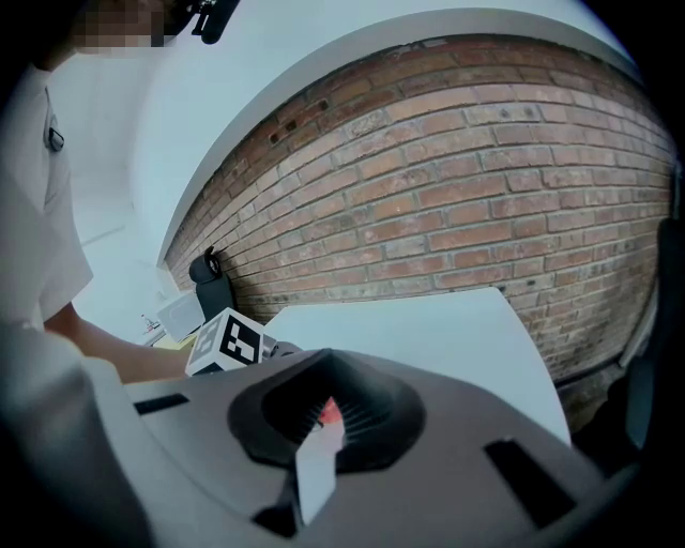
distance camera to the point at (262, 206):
54 cm
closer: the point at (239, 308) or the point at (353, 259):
The point at (353, 259)
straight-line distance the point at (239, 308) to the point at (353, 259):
86 cm
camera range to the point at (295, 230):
53 cm
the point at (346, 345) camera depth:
39 cm
